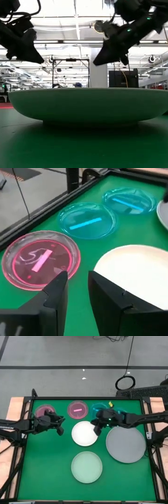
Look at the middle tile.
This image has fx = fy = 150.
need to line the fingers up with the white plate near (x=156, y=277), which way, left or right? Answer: Right.
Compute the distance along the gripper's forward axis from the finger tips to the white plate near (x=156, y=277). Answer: 146 mm.
